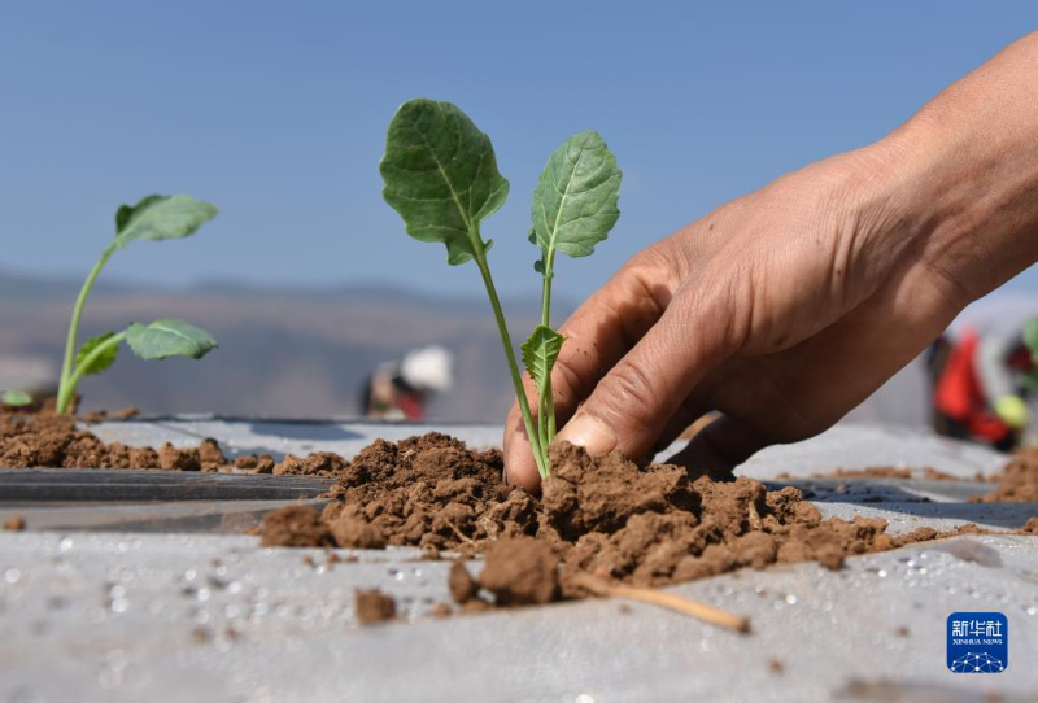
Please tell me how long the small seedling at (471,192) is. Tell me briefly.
13.8 cm.
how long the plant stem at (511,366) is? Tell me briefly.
close to 8.4 cm
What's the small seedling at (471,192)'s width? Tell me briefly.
About 7.5 cm, judging by the image.
